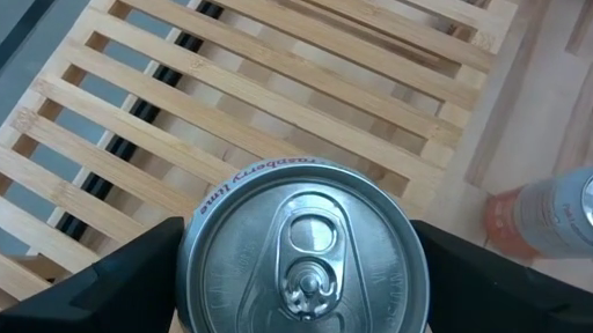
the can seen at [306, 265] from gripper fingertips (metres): 0.024
